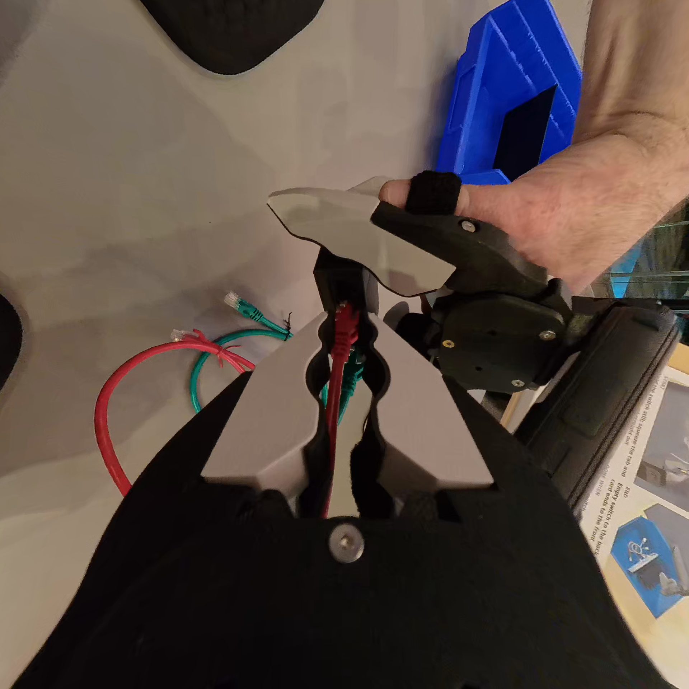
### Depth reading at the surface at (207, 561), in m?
0.047 metres

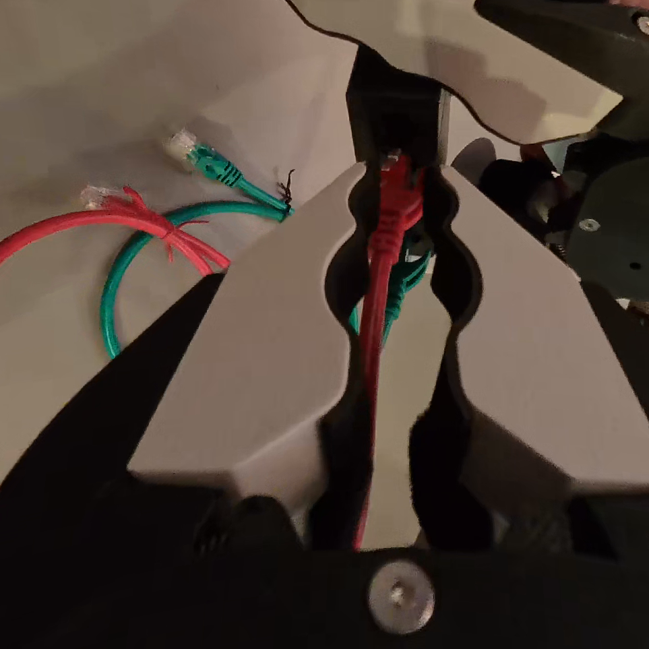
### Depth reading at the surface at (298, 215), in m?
0.109 metres

